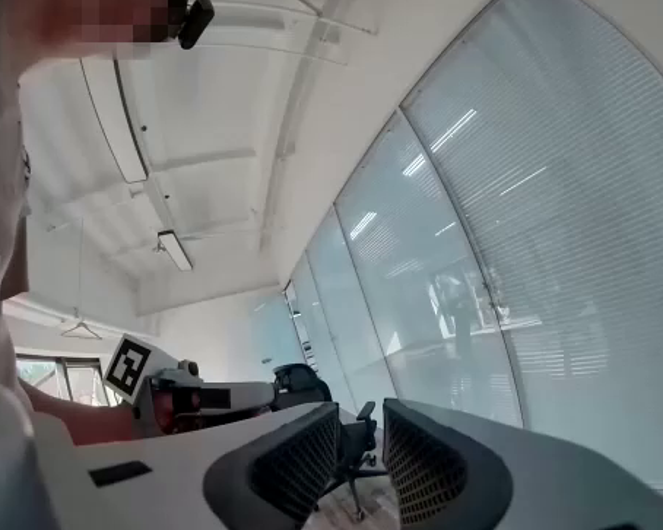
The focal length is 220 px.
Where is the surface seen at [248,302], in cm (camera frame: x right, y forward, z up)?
(-179.2, 465.8, -78.9)

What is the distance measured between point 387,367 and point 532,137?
1894 millimetres

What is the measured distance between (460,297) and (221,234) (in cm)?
383.7

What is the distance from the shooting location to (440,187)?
1.085 meters

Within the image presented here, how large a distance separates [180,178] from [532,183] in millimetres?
3409

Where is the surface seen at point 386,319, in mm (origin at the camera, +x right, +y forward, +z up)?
(442, 1715, -438)

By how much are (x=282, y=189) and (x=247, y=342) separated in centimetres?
302.2

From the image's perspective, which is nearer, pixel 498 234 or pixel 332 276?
pixel 498 234

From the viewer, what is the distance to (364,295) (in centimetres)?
195.8

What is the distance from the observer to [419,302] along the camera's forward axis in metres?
1.350

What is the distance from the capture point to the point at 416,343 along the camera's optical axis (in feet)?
4.653

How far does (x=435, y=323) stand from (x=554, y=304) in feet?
2.297

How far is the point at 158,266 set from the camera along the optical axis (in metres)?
4.235

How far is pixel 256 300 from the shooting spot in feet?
15.555

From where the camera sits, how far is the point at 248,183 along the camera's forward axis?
3152mm

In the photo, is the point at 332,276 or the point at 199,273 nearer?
the point at 332,276

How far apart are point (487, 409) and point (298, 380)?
113.5 cm

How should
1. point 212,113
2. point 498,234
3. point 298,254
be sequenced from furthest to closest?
point 298,254 > point 212,113 > point 498,234

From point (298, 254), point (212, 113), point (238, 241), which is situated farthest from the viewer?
point (238, 241)

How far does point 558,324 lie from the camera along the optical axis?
61.2cm

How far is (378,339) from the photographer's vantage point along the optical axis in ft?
6.047

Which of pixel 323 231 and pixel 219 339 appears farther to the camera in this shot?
pixel 219 339

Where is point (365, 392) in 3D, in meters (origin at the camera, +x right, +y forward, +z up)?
(0.367, 2.254, -1.457)
